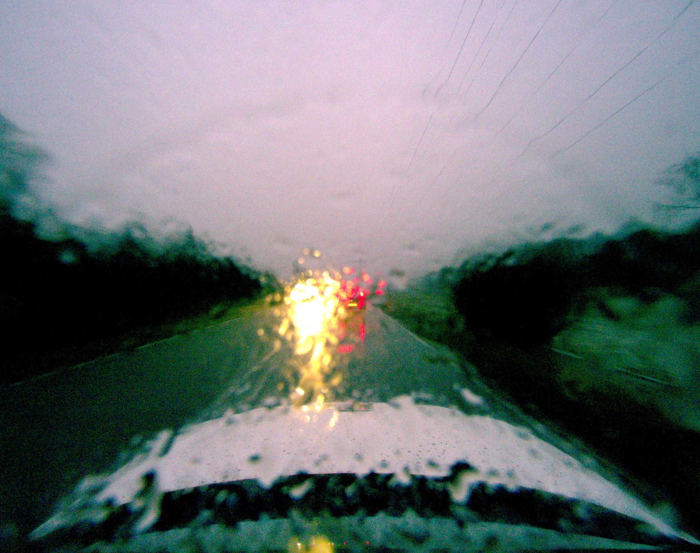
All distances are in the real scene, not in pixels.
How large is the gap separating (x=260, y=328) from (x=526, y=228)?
9.55 metres

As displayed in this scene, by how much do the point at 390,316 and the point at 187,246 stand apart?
49.4ft

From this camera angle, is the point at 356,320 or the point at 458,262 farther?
the point at 356,320

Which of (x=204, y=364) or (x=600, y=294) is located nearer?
(x=204, y=364)

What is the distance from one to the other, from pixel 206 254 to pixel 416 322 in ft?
86.8

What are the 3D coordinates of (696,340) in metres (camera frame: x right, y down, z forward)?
(22.88, 4.21, 20.78)

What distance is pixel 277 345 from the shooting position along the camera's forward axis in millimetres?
7812

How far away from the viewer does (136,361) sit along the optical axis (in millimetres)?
6541

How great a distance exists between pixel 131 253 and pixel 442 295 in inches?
609

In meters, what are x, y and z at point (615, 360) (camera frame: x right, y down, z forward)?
(13.95, 4.42, 16.46)

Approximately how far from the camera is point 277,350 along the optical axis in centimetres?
743

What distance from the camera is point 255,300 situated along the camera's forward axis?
32824 millimetres

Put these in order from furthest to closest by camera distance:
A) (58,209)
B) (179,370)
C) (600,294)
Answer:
(58,209) → (600,294) → (179,370)

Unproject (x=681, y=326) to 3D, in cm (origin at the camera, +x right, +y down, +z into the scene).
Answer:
(2789, 423, 2650)

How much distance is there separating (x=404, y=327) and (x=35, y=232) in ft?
42.5

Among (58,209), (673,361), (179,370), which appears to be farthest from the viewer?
(673,361)

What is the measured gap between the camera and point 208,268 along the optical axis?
25.6 metres

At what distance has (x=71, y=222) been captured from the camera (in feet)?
42.0

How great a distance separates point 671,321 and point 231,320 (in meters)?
38.3

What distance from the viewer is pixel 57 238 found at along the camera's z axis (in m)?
11.7

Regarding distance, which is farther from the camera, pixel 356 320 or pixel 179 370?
pixel 356 320

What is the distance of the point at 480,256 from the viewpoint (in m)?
11.7

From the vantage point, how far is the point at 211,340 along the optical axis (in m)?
9.22
